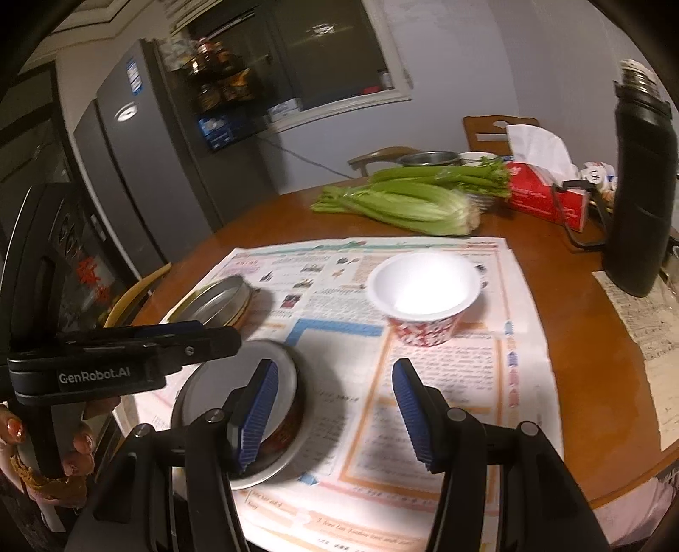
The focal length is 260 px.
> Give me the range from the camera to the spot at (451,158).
Its depth is about 0.543 metres.
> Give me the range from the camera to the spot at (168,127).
Its depth is about 0.717 metres.
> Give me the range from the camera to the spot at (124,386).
Its depth is about 0.072 metres.
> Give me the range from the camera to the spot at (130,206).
Its depth is about 1.018 metres.
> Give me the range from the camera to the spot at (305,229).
Its depth is about 0.532 metres.
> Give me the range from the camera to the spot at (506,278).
Its depth is about 0.265 metres.
